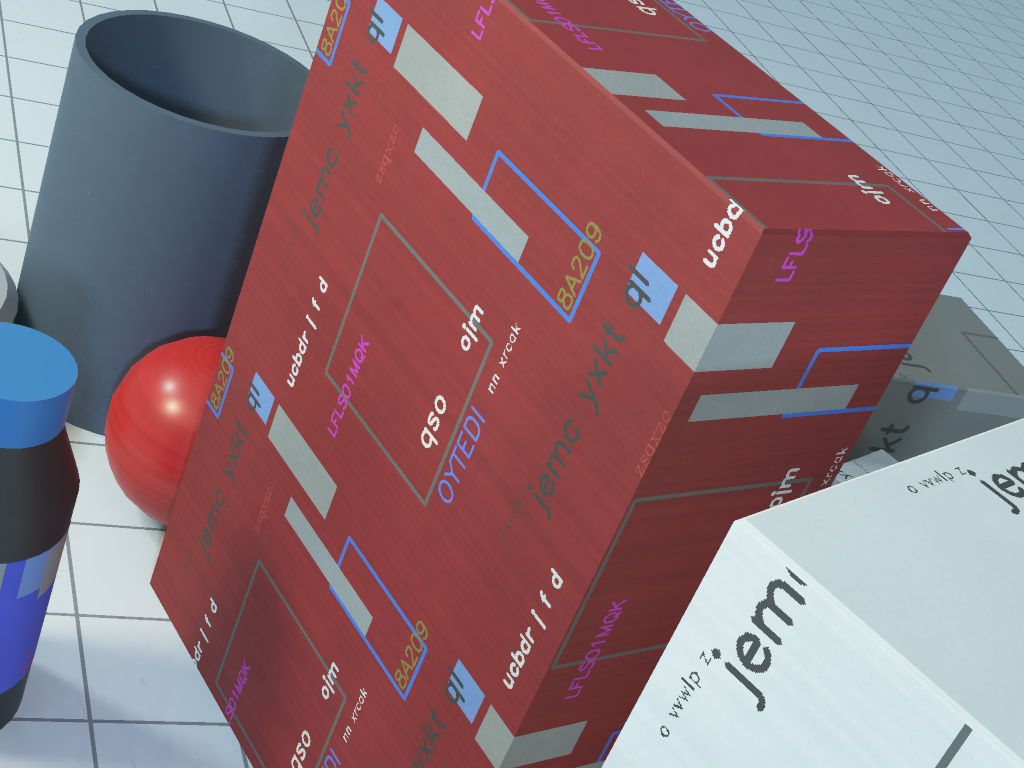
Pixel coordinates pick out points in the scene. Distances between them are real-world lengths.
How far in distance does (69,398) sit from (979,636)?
229mm

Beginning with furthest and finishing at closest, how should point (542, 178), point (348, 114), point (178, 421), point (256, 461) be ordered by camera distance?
1. point (178, 421)
2. point (256, 461)
3. point (348, 114)
4. point (542, 178)

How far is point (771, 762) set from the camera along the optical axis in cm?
20.2

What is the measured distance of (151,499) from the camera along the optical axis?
46.7 cm

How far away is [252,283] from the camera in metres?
0.411

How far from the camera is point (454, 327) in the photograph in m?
0.344

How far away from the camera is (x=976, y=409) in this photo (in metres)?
0.611

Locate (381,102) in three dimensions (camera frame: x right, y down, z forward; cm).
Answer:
(-2.9, -6.3, 36.2)

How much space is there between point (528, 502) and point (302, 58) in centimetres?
54.5

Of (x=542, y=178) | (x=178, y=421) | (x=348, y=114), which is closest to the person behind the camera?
(x=542, y=178)

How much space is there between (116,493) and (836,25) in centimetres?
89.7

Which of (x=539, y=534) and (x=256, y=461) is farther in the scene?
(x=256, y=461)

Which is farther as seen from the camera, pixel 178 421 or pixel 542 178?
pixel 178 421

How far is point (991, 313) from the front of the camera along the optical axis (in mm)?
870

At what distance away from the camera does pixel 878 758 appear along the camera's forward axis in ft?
0.625

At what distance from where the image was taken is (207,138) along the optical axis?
1.520ft

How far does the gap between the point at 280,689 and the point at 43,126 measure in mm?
346

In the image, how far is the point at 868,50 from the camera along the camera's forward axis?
122.3cm

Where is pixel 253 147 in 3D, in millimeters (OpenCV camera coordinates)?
(-75, -68, 470)

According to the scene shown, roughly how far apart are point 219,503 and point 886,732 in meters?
0.270

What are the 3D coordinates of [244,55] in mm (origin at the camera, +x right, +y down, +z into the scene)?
(-87, -107, 528)

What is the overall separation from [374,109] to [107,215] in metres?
0.145
